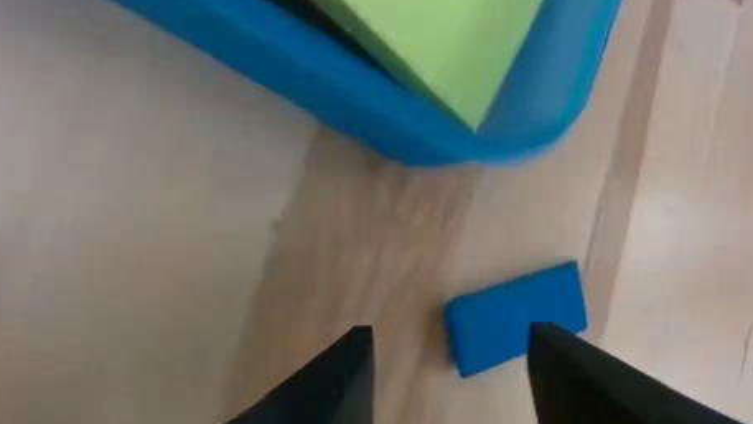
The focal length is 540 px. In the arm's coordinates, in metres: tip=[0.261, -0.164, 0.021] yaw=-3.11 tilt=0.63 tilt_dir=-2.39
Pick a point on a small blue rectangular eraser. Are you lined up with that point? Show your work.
Small blue rectangular eraser: pixel (518, 315)
Spot straight below the gripper: (385, 334)
Error right in the picture ≈ 0.038 m
Error up in the picture ≈ 0.004 m
Picture right, in the arm's axes = (cos(yaw), sin(yaw)) = (cos(-3.11), sin(-3.11)) = (-1.000, -0.032)
Picture up, in the arm's axes = (-sin(yaw), cos(yaw)) = (0.032, -1.000)
Move = error right · picture right + error up · picture up = 0.038 · (-1.000, -0.032) + 0.004 · (0.032, -1.000) = (-0.038, -0.005) m
Target = tip + move = (0.261, -0.164) + (-0.038, -0.005) = (0.223, -0.169) m
Length of the move = √((-0.038)² + (-0.005)²) = 0.038 m
Lined up (within 0.02 m)? 0.038 ≥ 0.02, so no
